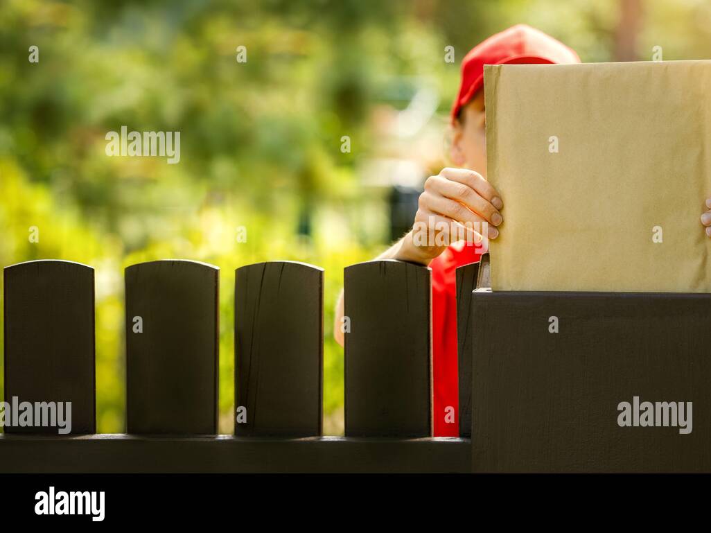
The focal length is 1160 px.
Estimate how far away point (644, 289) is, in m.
1.122
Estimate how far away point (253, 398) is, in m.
1.293
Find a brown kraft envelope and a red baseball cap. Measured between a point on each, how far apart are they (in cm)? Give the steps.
Brown kraft envelope: at (603, 176), depth ~ 111.9 cm
Red baseball cap: at (508, 53), depth ~ 146.5 cm
Gap across the image ~ 19.8 cm
Depth gap = 146.5 - 111.9 = 34.6 cm
Total distance = sqrt(gap across the image**2 + depth gap**2) = sqrt(19.8**2 + 34.6**2) = 39.9 cm
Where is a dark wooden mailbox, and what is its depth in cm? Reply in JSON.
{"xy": [604, 383], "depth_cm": 112.7}
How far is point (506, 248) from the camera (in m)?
1.135
